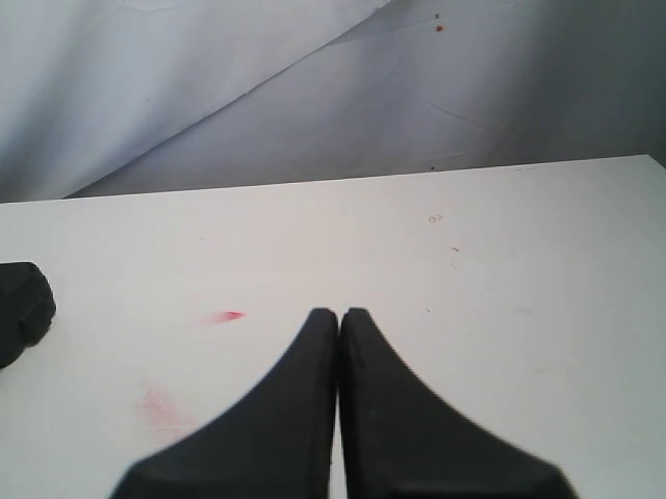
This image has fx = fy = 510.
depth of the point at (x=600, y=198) 57.6 cm
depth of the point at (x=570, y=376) 36.2 cm
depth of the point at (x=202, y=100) 93.6 cm
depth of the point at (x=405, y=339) 41.2 cm
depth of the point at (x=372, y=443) 6.3 cm
